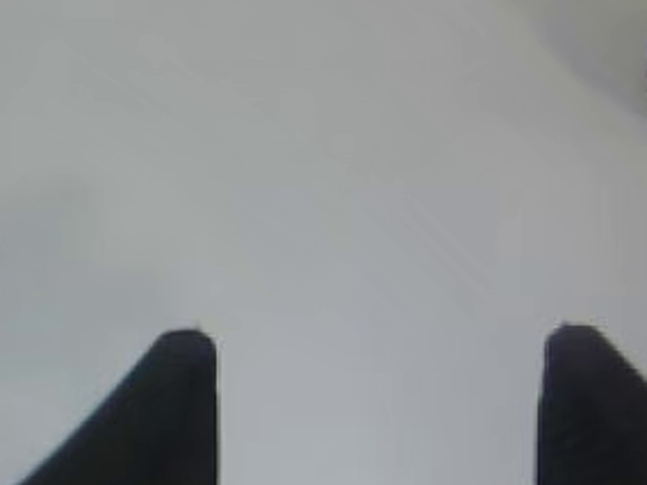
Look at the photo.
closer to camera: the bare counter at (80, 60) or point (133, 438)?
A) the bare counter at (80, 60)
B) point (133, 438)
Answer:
B) point (133, 438)
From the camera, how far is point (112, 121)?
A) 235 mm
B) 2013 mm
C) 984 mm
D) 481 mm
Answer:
D) 481 mm
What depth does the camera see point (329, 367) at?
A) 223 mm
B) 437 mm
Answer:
B) 437 mm
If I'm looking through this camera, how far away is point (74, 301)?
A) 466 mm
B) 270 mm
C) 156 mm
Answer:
A) 466 mm
